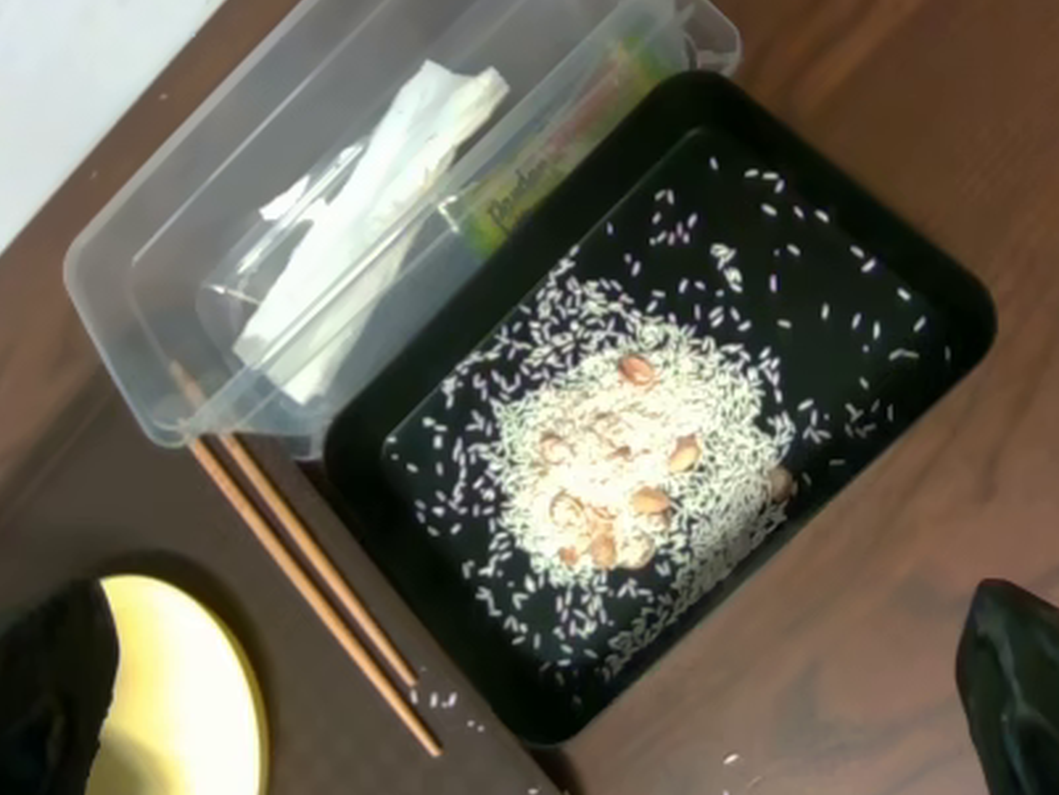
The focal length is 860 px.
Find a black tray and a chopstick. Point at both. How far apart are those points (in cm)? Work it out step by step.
Black tray: pixel (870, 291), depth ≈ 38.5 cm
Chopstick: pixel (231, 489), depth ≈ 48.3 cm
Offset across the image ≈ 33.8 cm
Depth offset = 48.3 - 38.5 = 9.8 cm
Total distance = √(offset across the image² + depth offset²) = √(33.8² + 9.8²) = 35.2 cm
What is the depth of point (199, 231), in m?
0.469
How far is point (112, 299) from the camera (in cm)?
41.9
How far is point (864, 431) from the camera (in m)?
0.374
